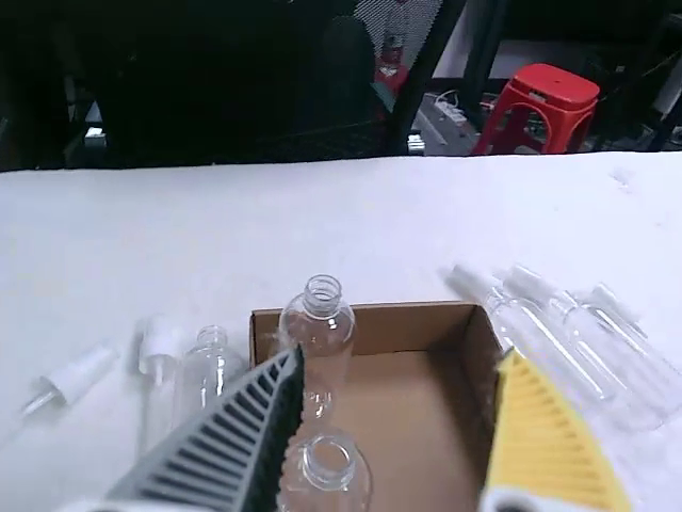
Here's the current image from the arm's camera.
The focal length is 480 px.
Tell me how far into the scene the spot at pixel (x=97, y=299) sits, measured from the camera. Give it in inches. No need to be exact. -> Estimated at 14 inches.
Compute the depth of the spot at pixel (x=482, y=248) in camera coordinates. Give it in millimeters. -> Looks like 442 millimeters.
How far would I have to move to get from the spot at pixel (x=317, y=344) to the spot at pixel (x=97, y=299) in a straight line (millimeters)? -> Around 194 millimeters.
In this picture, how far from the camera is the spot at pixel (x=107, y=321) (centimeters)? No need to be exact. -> It's roughly 34 centimeters from the lens.
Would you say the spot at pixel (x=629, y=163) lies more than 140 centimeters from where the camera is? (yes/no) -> No
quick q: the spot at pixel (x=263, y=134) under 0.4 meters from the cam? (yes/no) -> No
